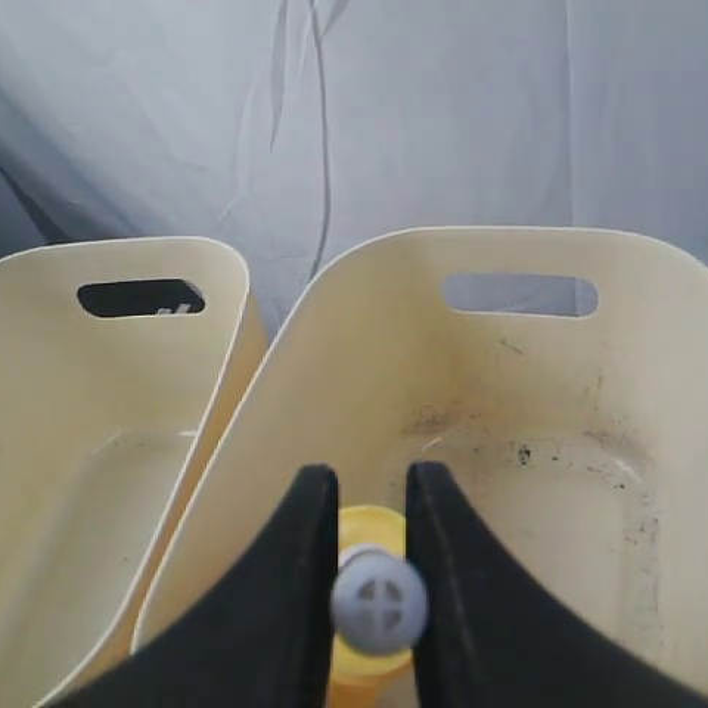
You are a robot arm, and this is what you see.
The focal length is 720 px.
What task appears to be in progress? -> The gripper appears to be handling a yellow object over or inside a container.
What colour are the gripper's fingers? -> The gripper's fingers are black or dark grey.
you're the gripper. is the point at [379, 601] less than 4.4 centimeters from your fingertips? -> Yes
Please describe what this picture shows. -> Two open containers with cutout handles stand side by side before a pale fabric backdrop, while dark gripper fingers in the foreground surround a yellow object and a rounded grey-white piece.
